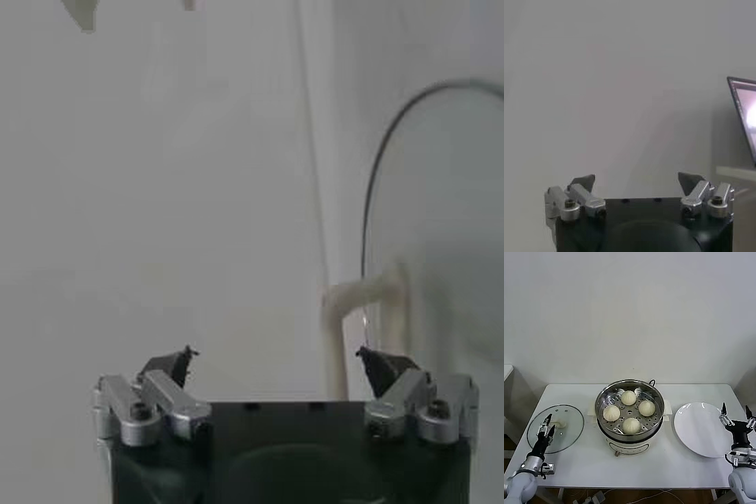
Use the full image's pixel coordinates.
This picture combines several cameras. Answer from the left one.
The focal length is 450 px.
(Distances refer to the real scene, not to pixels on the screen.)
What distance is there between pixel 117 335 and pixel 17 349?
121 mm

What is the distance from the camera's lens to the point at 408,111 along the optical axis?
29.1 cm

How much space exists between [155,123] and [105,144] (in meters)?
0.066

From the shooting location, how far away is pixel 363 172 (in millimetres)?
393

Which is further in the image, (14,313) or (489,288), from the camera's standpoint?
(14,313)

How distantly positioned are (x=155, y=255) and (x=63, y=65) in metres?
0.256

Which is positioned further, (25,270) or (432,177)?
(25,270)

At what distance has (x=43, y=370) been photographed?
0.551 metres

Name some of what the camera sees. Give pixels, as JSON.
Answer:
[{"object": "handle", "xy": [357, 293]}]

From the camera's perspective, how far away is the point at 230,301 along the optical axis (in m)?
0.578

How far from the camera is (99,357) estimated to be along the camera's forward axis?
55.9cm

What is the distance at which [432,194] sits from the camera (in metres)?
0.271

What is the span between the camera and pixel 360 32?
358 millimetres

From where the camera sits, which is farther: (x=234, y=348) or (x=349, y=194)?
(x=234, y=348)

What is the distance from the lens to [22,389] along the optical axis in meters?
0.549

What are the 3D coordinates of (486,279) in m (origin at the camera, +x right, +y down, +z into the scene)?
(0.117, 0.014, 0.224)

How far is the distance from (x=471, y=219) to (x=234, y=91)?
1.348 ft

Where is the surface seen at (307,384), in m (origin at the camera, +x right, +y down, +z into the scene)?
(0.073, 0.174, 0.591)
